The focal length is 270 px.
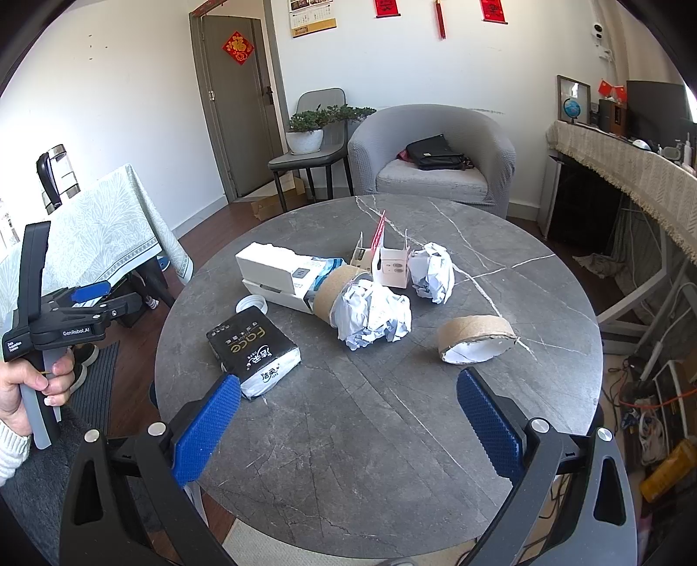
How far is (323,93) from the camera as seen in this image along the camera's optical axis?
1343mm

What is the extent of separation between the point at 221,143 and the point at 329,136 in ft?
4.054

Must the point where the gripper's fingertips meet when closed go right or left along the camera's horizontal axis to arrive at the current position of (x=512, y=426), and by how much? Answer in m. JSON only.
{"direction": "right", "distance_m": 0.050}

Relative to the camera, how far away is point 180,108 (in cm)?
146.9

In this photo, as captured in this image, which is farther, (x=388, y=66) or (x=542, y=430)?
(x=388, y=66)

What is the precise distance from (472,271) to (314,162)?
123.9 cm

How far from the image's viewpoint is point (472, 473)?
0.119 metres

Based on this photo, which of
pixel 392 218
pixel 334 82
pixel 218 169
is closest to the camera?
pixel 392 218

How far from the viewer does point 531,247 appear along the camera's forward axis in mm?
285

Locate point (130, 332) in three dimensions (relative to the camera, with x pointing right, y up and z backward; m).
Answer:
(-1.124, -0.201, -1.037)

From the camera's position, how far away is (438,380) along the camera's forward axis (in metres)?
0.174

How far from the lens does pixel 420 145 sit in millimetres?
1216

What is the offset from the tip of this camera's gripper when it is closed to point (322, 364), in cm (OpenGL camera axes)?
(-2.1, -1.7, -6.9)

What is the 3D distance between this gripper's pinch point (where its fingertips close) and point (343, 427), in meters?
0.057

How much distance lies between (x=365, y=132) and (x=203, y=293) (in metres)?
1.034

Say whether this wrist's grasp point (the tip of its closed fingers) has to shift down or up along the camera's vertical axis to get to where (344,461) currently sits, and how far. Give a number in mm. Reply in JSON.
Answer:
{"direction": "down", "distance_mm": 65}

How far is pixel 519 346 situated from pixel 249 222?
1.930 m

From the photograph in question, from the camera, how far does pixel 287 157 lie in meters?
1.394

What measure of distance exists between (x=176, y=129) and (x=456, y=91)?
206.4cm

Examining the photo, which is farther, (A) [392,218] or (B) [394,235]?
(A) [392,218]

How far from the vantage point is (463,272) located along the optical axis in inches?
10.36

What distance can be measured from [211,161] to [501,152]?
226.6cm

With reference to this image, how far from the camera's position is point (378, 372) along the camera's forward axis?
18.7 centimetres

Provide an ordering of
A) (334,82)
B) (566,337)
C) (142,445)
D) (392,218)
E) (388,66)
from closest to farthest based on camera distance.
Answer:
(142,445) < (566,337) < (392,218) < (388,66) < (334,82)

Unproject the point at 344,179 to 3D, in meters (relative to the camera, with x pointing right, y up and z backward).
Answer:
(-0.023, 0.801, -1.761)

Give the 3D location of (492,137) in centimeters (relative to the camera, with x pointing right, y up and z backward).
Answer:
(59.8, 64.4, -84.8)

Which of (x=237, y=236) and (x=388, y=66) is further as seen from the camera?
(x=237, y=236)
